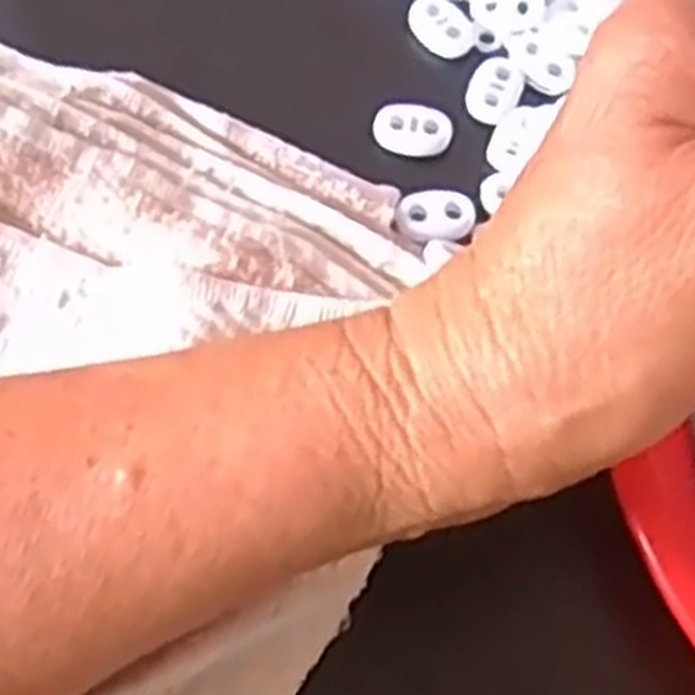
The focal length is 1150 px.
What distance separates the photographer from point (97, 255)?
0.993 feet

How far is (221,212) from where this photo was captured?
31.0 cm

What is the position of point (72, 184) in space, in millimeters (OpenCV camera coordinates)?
(-73, -44, 310)

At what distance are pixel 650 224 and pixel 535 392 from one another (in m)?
0.035

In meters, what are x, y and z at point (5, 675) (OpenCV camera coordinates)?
(-0.063, 0.061, 0.218)

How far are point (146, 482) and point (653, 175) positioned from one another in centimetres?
10.4

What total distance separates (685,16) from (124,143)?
0.171m

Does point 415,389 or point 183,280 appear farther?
point 183,280

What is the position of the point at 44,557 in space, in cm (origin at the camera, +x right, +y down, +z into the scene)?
(-5.5, 3.8, 21.2)

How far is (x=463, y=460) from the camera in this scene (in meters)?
0.207

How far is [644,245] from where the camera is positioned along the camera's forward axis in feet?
0.622

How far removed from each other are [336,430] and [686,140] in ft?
0.260

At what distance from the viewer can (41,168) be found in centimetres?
30.9

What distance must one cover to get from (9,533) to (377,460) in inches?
2.67

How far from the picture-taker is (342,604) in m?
0.271

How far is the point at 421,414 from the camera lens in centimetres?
20.6

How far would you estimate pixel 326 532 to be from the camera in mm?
216

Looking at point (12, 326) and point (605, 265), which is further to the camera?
point (12, 326)

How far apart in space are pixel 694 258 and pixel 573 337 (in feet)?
0.079

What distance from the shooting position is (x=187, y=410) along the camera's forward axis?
0.702 feet

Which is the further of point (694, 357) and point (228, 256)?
point (228, 256)
